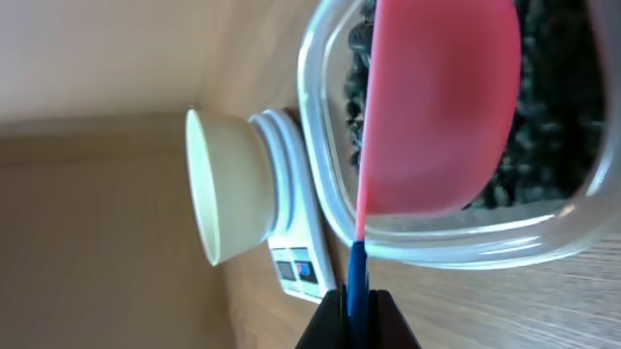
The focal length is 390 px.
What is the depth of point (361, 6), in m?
0.169
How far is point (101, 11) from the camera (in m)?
0.608
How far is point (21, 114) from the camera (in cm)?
91.9
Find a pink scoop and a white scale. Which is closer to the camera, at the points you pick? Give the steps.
Pink scoop: pixel (444, 71), depth ~ 9.1 cm
White scale: pixel (297, 238), depth ~ 40.5 cm
Comparison: 9.1 < 40.5
Closer: pink scoop
